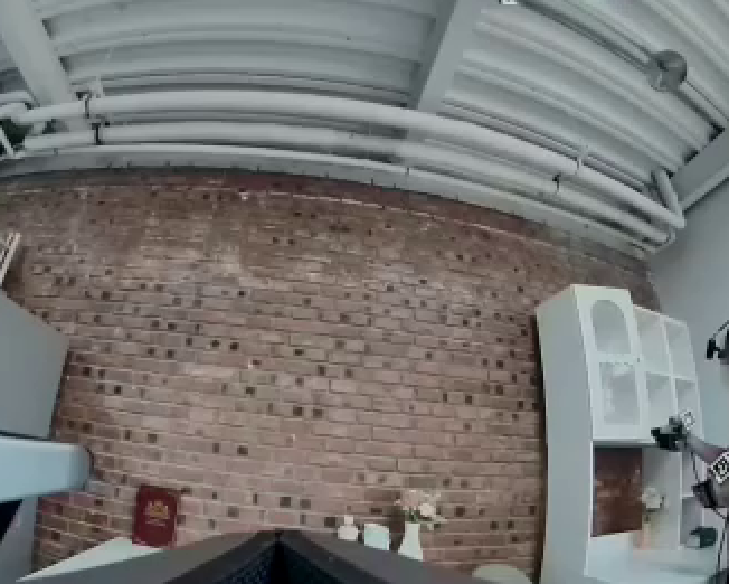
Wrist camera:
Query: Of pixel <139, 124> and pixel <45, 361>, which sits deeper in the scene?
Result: Pixel <139, 124> is the farther one.
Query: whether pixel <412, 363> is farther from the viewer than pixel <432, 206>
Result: no
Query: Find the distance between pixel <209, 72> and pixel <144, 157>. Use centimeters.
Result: 57 cm
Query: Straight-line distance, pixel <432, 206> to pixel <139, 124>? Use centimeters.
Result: I'd say 154 cm.
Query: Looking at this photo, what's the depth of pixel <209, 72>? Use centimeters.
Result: About 157 cm from the camera.
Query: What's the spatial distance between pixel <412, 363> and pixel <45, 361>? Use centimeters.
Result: Around 147 cm, point to point.
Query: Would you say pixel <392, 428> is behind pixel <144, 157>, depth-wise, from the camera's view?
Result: no
